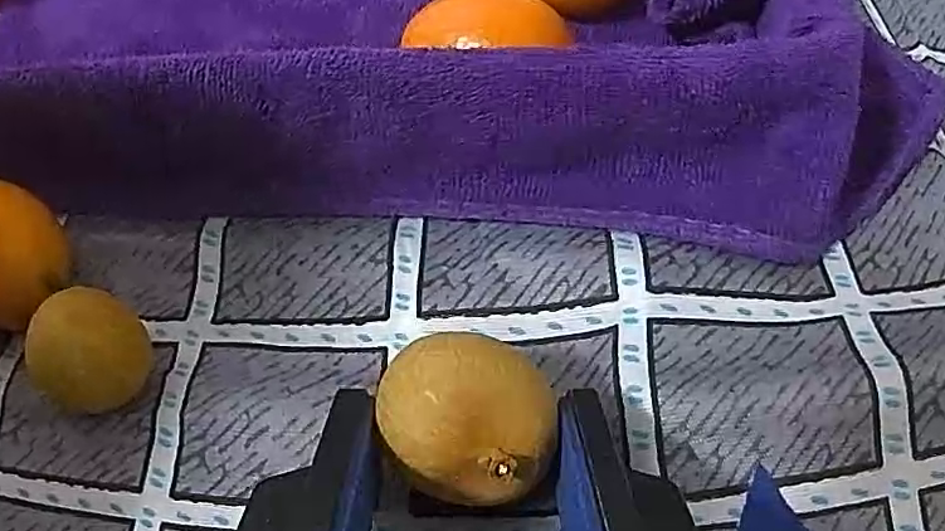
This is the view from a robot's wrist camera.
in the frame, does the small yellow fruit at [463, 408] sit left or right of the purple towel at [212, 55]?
right
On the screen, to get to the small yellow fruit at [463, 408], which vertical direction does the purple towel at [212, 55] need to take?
down
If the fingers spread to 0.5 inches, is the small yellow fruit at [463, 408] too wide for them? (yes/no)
yes
